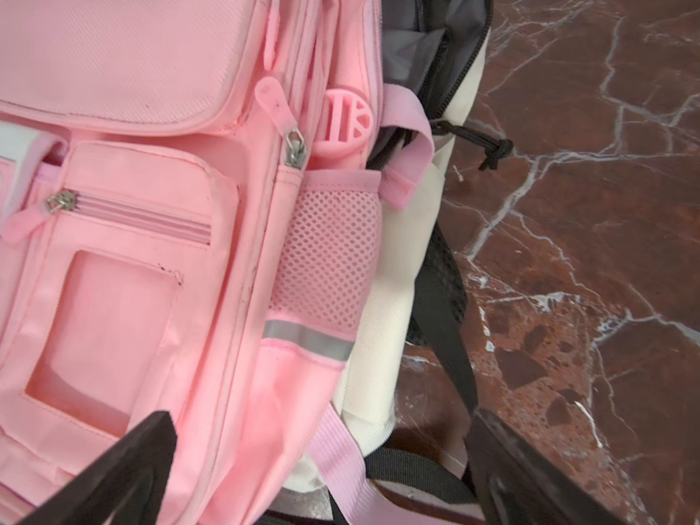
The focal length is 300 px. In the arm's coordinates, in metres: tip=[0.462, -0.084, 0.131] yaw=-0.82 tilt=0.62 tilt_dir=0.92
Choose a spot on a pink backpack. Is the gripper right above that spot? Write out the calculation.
Pink backpack: pixel (138, 203)
Spot straight below the gripper: (332, 381)
Error right in the picture ≈ -0.097 m
Error up in the picture ≈ 0.084 m
Picture right, in the arm's axes = (cos(yaw), sin(yaw)) = (cos(-0.82), sin(-0.82)) = (0.682, -0.731)
Picture up, in the arm's axes = (-sin(yaw), cos(yaw)) = (0.731, 0.682)
Move = error right · picture right + error up · picture up = -0.097 · (0.682, -0.731) + 0.084 · (0.731, 0.682) = (-0.005, 0.128) m
Target = tip + move = (0.462, -0.084) + (-0.005, 0.128) = (0.457, 0.044) m
Length of the move = √((-0.005)² + 0.128²) = 0.128 m
Lined up (within 0.02 m)? 0.128 ≥ 0.02, so no
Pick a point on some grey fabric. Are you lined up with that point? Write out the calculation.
Grey fabric: pixel (310, 339)
Spot straight below the gripper: (332, 381)
Error right in the picture ≈ -0.011 m
Error up in the picture ≈ 0.019 m
Picture right, in the arm's axes = (cos(yaw), sin(yaw)) = (cos(-0.82), sin(-0.82)) = (0.682, -0.731)
Picture up, in the arm's axes = (-sin(yaw), cos(yaw)) = (0.731, 0.682)
Move = error right · picture right + error up · picture up = -0.011 · (0.682, -0.731) + 0.019 · (0.731, 0.682) = (0.006, 0.021) m
Target = tip + move = (0.462, -0.084) + (0.006, 0.021) = (0.468, -0.063) m
Length of the move = √(0.006² + 0.021²) = 0.022 m
Lined up (within 0.02 m)? 0.022 ≥ 0.02, so no
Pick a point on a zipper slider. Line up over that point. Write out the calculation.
Zipper slider: pixel (27, 220)
Spot straight below the gripper: (332, 381)
Error right in the picture ≈ -0.163 m
Error up in the picture ≈ 0.078 m
Picture right, in the arm's axes = (cos(yaw), sin(yaw)) = (cos(-0.82), sin(-0.82)) = (0.682, -0.731)
Picture up, in the arm's axes = (-sin(yaw), cos(yaw)) = (0.731, 0.682)
Move = error right · picture right + error up · picture up = -0.163 · (0.682, -0.731) + 0.078 · (0.731, 0.682) = (-0.054, 0.172) m
Target = tip + move = (0.462, -0.084) + (-0.054, 0.172) = (0.408, 0.088) m
Length of the move = √((-0.054)² + 0.172²) = 0.180 m
Lined up to begin with (within 0.02 m)? 0.180 ≥ 0.02, so no
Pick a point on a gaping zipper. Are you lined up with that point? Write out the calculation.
Gaping zipper: pixel (69, 201)
Spot straight below the gripper: (332, 381)
Error right in the picture ≈ -0.139 m
Error up in the picture ≈ 0.087 m
Picture right, in the arm's axes = (cos(yaw), sin(yaw)) = (cos(-0.82), sin(-0.82)) = (0.682, -0.731)
Picture up, in the arm's axes = (-sin(yaw), cos(yaw)) = (0.731, 0.682)
Move = error right · picture right + error up · picture up = -0.139 · (0.682, -0.731) + 0.087 · (0.731, 0.682) = (-0.031, 0.161) m
Target = tip + move = (0.462, -0.084) + (-0.031, 0.161) = (0.431, 0.077) m
Length of the move = √((-0.031)² + 0.161²) = 0.164 m
Lined up (within 0.02 m)? 0.164 ≥ 0.02, so no
